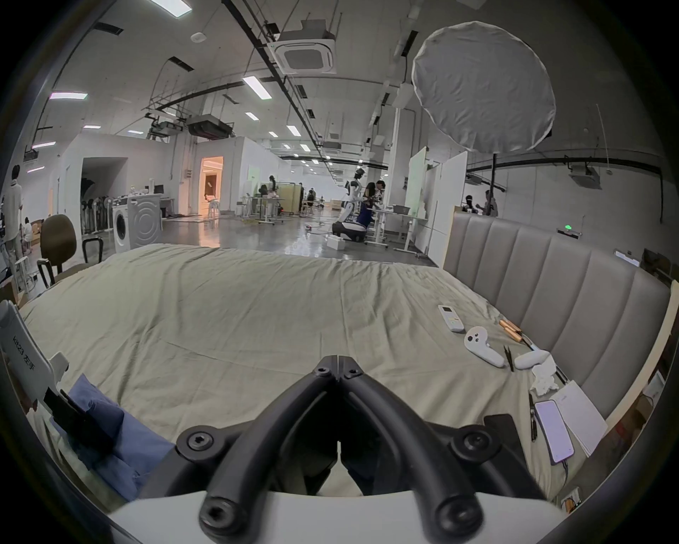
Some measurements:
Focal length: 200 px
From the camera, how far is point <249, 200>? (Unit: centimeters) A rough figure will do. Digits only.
613
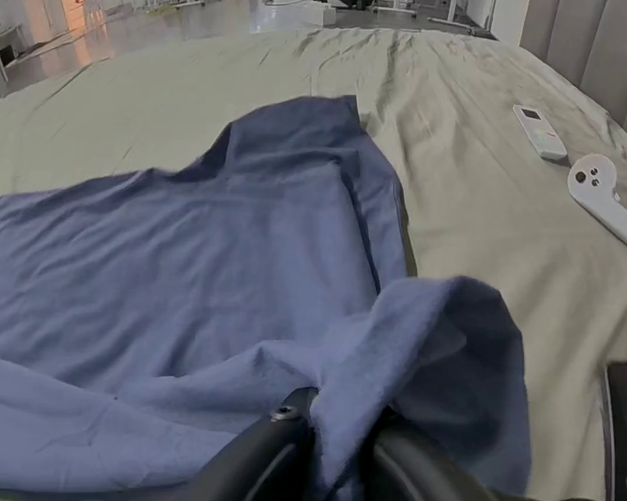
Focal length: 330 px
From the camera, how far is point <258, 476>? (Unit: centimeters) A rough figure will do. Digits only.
6
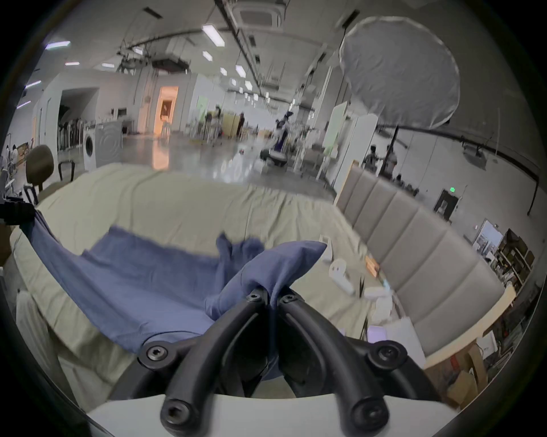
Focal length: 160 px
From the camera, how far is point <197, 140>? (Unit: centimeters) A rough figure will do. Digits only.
515
